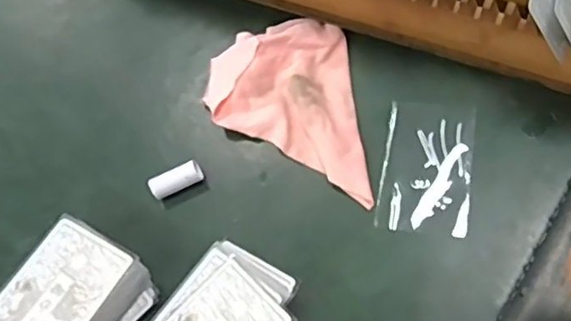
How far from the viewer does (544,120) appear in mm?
351

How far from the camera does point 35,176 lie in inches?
16.89

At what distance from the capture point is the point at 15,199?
0.426 metres

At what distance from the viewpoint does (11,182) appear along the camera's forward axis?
43.2 centimetres

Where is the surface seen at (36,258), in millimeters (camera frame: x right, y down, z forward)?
(-132, 53, 374)

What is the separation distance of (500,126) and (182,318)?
222 millimetres

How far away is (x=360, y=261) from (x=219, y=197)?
101 millimetres

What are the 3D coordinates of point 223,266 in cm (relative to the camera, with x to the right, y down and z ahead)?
(-3.2, 6.1, 36.2)

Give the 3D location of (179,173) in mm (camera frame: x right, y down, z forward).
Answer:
(-62, 7, 396)

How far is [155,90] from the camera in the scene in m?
0.435

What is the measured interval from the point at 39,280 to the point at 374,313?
0.186m

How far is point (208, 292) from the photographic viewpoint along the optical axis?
14.05 inches

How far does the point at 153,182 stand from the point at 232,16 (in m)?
0.141

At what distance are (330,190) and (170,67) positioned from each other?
156 mm

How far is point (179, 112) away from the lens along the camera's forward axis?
42.0cm

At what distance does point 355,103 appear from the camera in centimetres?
38.9

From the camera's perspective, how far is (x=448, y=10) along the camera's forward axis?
34.1 cm
